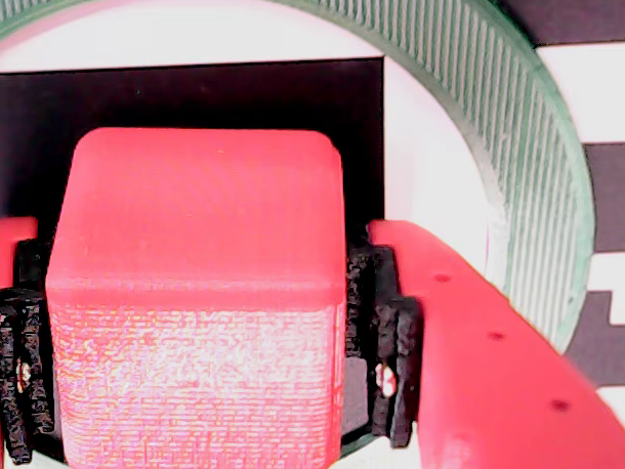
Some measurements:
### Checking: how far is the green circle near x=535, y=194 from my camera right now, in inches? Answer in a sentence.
The range from the camera to the green circle near x=535, y=194 is 2.6 inches.

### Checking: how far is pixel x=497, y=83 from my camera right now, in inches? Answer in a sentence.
The range from the camera to pixel x=497, y=83 is 2.4 inches.

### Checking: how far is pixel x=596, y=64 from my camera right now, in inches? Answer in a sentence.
The range from the camera to pixel x=596, y=64 is 2.3 inches.

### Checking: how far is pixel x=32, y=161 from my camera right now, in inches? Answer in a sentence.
The range from the camera to pixel x=32, y=161 is 2.5 inches.

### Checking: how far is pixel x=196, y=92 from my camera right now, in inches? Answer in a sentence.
The range from the camera to pixel x=196, y=92 is 2.4 inches.

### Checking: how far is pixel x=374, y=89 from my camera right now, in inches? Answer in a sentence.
The range from the camera to pixel x=374, y=89 is 2.4 inches.

